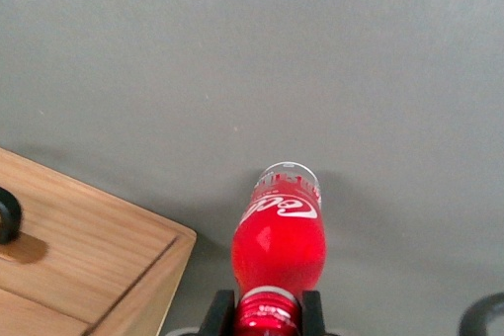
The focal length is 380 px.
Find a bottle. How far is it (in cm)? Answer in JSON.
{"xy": [278, 249], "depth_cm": 18.2}
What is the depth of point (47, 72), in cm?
34.7
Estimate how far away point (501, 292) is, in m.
0.39
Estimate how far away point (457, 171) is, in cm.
35.6
